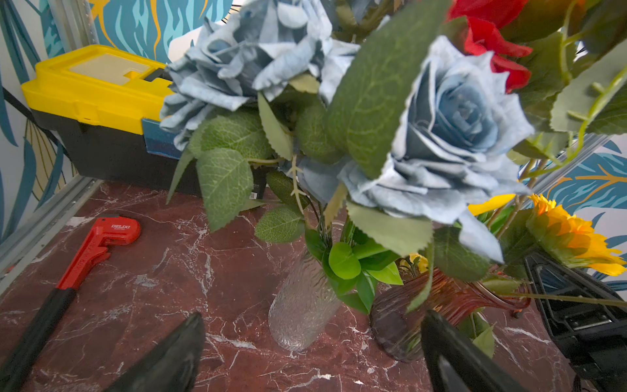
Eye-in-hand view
Measured left/right from the fingertips, the red pipe wrench at [95, 248] sits 31.4 centimetres to the left.
Moving straight along its axis, the tool tip reaches the level of the red pipe wrench at [95, 248] after 18.8 centimetres.
